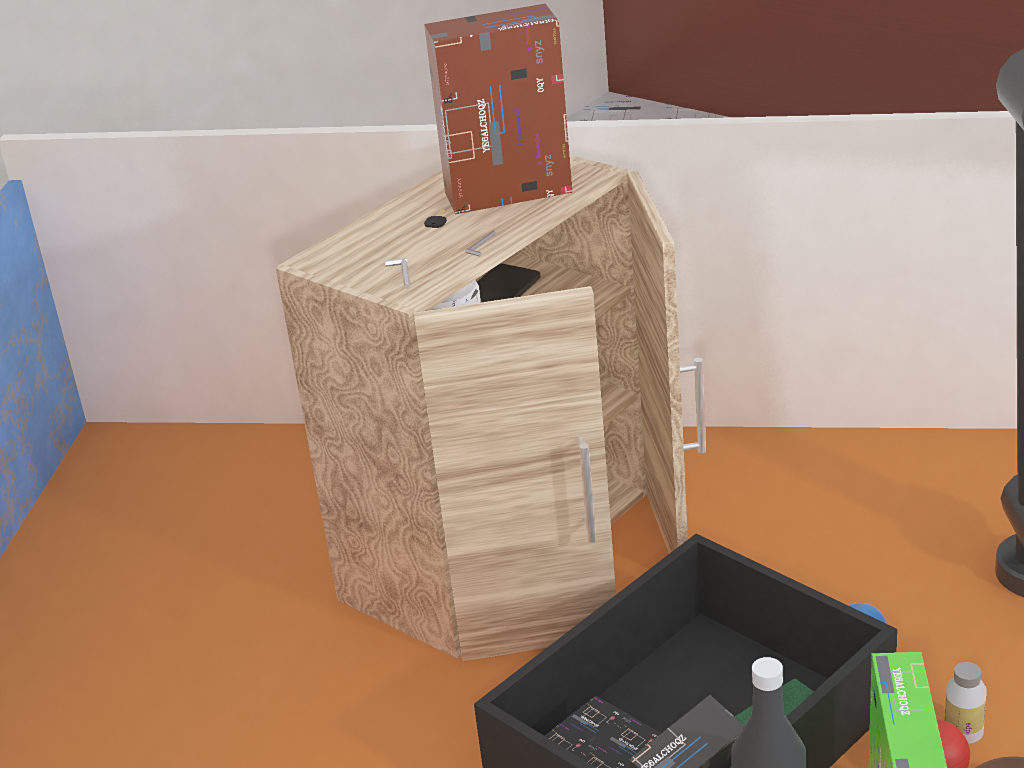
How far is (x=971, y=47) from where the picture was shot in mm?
4800

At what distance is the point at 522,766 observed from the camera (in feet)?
6.375

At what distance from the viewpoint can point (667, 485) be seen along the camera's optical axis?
2.267 metres

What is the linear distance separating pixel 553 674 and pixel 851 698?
34.6 cm

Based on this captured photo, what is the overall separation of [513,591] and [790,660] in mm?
356

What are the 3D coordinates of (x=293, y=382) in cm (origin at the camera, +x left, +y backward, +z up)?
(33.9, -267.2, 0.2)

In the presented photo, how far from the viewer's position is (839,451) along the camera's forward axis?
251.6 cm

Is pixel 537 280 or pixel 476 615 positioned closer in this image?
pixel 476 615

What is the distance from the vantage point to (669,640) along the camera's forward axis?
2195 millimetres

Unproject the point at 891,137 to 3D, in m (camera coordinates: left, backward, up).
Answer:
(-0.509, -2.308, 0.331)

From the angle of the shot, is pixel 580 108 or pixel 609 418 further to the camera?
pixel 580 108

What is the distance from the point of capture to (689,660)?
216.0 centimetres

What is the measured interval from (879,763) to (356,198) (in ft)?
3.696

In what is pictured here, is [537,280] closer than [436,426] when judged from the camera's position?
No

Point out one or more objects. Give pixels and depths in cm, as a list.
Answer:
- box [500,107]: 207.9 cm
- key [436,220]: 212.2 cm

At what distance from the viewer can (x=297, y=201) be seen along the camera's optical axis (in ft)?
8.190

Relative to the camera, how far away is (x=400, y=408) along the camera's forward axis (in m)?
2.030

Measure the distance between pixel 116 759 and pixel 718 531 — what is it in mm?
857
